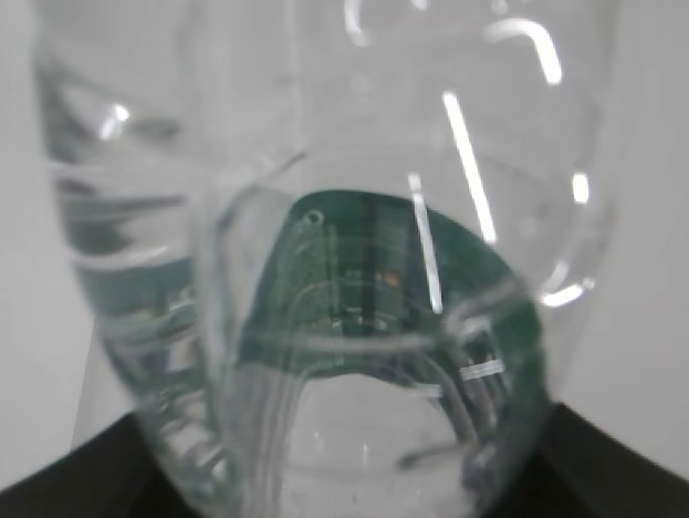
**Check the photo: how much farther is the surface at (18, 84) than the surface at (586, 354)? Report lengths in m. Number only.**
0.103

**What's the camera depth reading for the surface at (4, 296)? Report lengths in m. Number only.**
0.363

**Not the pixel distance, the real one: how far is the surface at (647, 229) from the surface at (648, 436)? Report lengths in m. Number only.**
0.091

**depth of the surface at (647, 229)
Report lengths in m. Number only.**
0.247

**What depth does the camera see the surface at (8, 231) at? Report lengths in m. Number only.**
0.361

**What's the distance between the surface at (8, 231) and the surface at (4, 296)? Report lengths in m. Number only.**
0.042

**Between the surface at (614, 397) and the surface at (18, 84), how far is it? Report lengths in m. Number only.**
0.403

**I'd like the distance from the camera to the surface at (614, 397). Report lengths in m. Number only.**
0.251

